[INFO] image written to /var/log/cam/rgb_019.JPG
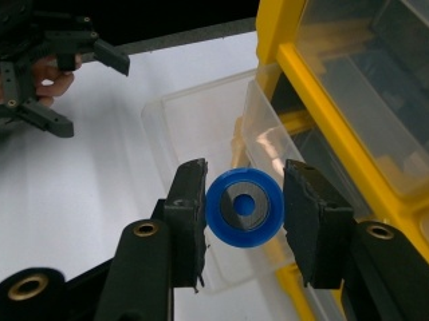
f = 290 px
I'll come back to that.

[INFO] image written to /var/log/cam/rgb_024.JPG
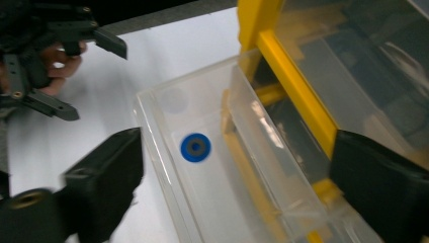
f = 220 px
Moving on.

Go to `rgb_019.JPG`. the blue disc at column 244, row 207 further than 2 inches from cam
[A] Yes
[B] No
[A] Yes
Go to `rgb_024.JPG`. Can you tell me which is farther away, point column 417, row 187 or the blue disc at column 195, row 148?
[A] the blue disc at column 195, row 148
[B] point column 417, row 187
[A] the blue disc at column 195, row 148
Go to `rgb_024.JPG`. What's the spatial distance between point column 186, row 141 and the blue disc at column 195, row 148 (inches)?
0.4 inches
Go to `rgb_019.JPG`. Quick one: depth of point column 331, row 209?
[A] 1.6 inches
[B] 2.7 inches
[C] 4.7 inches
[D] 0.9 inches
[B] 2.7 inches
